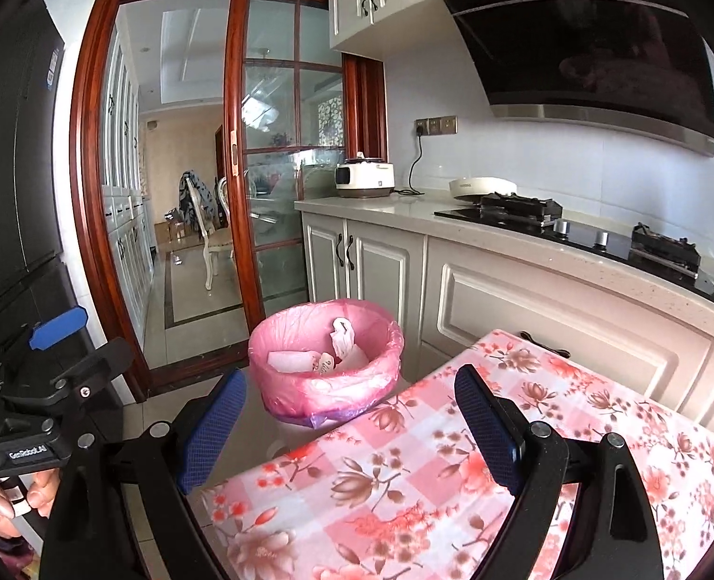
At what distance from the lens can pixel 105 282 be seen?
94.5cm

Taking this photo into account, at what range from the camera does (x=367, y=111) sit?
4.814 feet

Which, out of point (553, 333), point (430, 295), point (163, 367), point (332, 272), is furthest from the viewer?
point (163, 367)

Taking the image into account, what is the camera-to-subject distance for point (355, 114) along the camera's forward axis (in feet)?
4.736

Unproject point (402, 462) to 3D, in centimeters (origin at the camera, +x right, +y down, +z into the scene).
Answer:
(5.7, 21.3, 31.2)

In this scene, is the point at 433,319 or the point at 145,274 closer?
the point at 433,319

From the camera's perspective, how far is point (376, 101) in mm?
1421

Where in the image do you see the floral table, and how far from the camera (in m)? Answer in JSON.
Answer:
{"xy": [468, 477], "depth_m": 0.276}

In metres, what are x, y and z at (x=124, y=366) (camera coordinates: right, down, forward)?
(-0.124, 0.041, 0.115)

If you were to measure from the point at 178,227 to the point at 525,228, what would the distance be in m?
5.690

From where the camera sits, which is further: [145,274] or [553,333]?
[145,274]

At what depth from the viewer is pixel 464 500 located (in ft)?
0.816

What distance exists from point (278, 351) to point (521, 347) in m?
0.484

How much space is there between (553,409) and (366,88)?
5.714 ft

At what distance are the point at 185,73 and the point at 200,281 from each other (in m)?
3.126

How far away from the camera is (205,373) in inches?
54.09

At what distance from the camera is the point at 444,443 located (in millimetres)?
334

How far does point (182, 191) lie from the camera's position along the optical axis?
7.288 feet
